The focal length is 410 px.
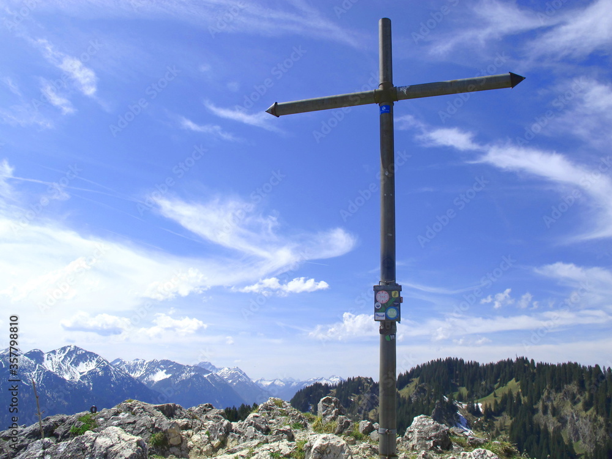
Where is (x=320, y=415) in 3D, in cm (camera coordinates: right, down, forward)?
(70, 872, 1906)

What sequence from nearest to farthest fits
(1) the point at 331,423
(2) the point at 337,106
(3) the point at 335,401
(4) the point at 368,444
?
1. (2) the point at 337,106
2. (4) the point at 368,444
3. (1) the point at 331,423
4. (3) the point at 335,401

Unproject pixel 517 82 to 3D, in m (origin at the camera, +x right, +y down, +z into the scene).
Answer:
(4.25, -2.96, 8.16)

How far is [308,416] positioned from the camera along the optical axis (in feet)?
62.4

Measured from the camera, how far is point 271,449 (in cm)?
1238

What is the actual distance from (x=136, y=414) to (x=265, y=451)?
7.36 meters

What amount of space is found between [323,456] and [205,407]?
13.3 metres

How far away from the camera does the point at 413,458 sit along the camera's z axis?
1262cm

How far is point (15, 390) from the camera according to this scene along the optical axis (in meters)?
15.7

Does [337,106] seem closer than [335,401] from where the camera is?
Yes

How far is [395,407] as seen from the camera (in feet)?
24.5

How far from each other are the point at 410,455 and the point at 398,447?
195 centimetres

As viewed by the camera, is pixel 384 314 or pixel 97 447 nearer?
pixel 384 314

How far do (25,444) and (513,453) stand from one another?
15.8 meters

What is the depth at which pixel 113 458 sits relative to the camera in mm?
9906

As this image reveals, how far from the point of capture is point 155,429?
14.9m

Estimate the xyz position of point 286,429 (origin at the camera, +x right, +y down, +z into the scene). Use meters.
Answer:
(-0.74, 7.66, 15.53)

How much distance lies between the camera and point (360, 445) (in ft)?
45.3

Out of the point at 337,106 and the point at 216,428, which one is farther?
the point at 216,428

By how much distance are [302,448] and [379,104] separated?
9920 millimetres

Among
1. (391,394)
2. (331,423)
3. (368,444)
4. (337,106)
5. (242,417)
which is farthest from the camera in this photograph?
(242,417)

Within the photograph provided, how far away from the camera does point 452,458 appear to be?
12.5m

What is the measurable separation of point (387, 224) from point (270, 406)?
50.4 feet
